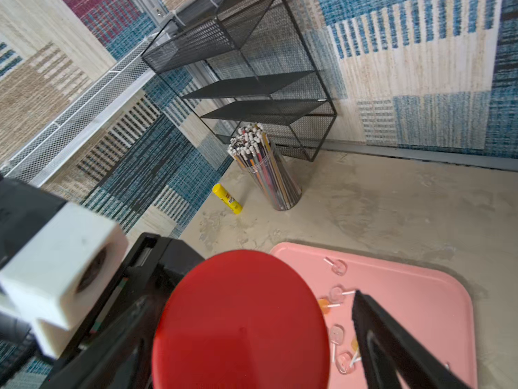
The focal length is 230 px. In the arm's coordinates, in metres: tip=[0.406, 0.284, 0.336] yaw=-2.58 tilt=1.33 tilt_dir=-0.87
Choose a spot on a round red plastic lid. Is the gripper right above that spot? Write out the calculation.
Round red plastic lid: pixel (243, 322)
Going straight down, the gripper lands at: (256, 312)
Error right in the image: about 0.001 m
Error up in the image: about -0.008 m
Image right, in the arm's axes = (cos(yaw), sin(yaw)) = (cos(-2.58), sin(-2.58)) = (-0.846, -0.533)
Image up, in the arm's axes = (-sin(yaw), cos(yaw)) = (0.533, -0.846)
Move = error right * image right + error up * image up = 0.001 * (-0.846, -0.533) + (-0.008) * (0.533, -0.846) = (-0.005, 0.006) m
Goal = tip + move = (0.406, 0.284) + (-0.005, 0.006) = (0.401, 0.290) m
Length of the move = sqrt((-0.005)^2 + 0.006^2) = 0.008 m
Lined up (within 0.02 m)? 0.008 < 0.02, so yes
